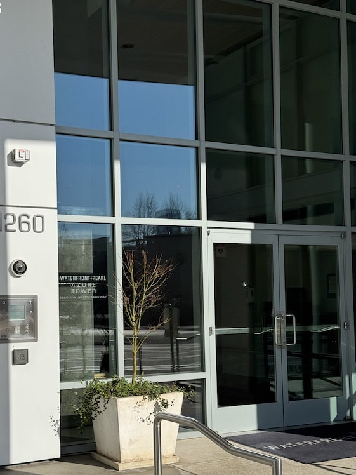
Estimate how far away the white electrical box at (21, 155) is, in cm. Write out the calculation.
Opposite edges: (11, 156), (30, 156)
True span ≈ 16.7 cm
Apparent span = 30 - 11 = 19 px
Focal length ≈ 680 px
Distance = focal length × true span / apparent span = 680 × 16.7 / 19 = 597.7 cm
